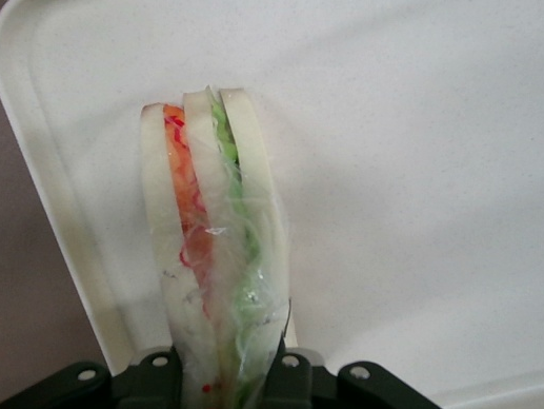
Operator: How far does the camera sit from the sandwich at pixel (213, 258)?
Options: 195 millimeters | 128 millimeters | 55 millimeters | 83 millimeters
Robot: 128 millimeters
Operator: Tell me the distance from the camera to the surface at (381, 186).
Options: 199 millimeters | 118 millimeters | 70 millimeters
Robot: 199 millimeters
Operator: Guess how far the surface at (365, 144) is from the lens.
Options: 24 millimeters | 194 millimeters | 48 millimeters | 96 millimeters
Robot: 194 millimeters
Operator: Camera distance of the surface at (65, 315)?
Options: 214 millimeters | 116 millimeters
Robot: 214 millimeters
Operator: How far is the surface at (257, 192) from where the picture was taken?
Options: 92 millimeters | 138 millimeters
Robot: 138 millimeters
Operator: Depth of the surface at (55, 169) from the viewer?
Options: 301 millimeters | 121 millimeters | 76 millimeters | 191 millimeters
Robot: 191 millimeters
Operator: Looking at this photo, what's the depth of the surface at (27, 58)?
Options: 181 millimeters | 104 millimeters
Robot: 181 millimeters
